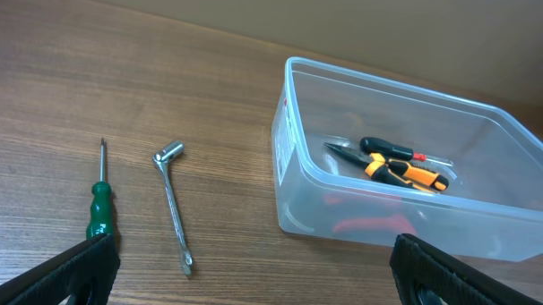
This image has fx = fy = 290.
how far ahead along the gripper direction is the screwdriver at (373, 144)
0.278 m

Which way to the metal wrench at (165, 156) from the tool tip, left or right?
left

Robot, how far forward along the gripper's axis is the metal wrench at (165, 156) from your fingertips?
0.189 m

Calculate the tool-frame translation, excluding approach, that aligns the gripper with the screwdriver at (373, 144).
right by 0.155 m; down by 0.098 m

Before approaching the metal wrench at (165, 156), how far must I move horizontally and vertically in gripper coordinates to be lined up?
left by 0.092 m; down by 0.068 m

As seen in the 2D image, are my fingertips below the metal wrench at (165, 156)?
yes

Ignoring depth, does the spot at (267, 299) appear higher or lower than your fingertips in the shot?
lower

